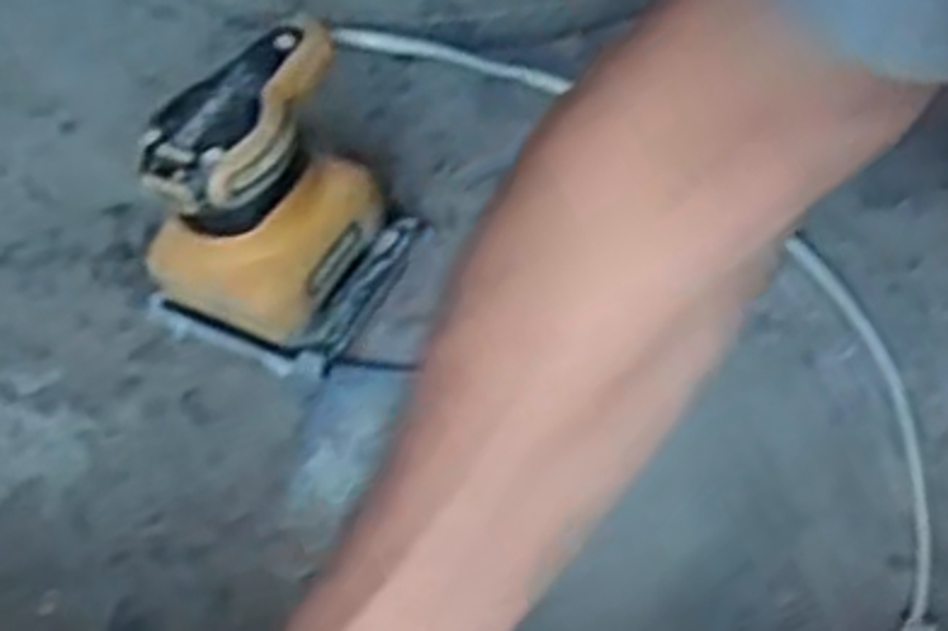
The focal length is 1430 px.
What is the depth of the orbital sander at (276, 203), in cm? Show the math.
Endpoints: (296, 17), (296, 373)
Physical span ≈ 17.8 cm
Span in the image = 373 - 17 = 356 px
Depth = focal length · physical span / span in the image = 1430 · 17.8 / 356 = 71.5 cm
